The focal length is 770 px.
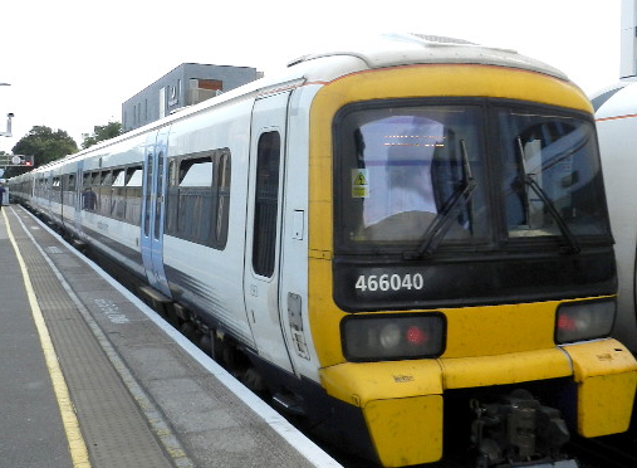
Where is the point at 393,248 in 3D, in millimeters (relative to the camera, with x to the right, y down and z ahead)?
(450, 84, 4585)

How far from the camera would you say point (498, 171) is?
480cm

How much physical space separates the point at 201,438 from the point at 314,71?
8.37 ft

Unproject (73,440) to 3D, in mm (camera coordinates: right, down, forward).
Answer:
(-1651, 1387, 5288)

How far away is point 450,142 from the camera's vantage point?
474 centimetres

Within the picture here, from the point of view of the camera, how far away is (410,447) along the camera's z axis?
4.44 m

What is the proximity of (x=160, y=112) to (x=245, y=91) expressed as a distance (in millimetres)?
47445

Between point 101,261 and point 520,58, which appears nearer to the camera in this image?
point 520,58

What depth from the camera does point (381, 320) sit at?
15.0 ft

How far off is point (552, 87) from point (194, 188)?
13.1 ft

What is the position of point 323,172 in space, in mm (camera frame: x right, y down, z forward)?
(30, -371, 4638)

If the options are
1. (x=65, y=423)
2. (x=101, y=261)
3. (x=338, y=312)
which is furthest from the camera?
(x=101, y=261)

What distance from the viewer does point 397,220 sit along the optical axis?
4.63m

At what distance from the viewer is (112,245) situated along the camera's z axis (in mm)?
13667

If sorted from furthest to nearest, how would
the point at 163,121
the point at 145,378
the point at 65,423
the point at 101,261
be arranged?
1. the point at 101,261
2. the point at 163,121
3. the point at 145,378
4. the point at 65,423

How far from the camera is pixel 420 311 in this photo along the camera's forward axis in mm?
4607

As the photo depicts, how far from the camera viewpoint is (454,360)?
4679 millimetres

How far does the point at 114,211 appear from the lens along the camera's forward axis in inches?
523

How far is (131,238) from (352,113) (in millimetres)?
7420

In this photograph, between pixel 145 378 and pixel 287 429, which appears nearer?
pixel 287 429

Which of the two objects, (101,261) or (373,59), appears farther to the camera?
(101,261)

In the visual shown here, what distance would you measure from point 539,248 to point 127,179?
875 centimetres

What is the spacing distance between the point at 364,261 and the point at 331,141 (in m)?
0.76
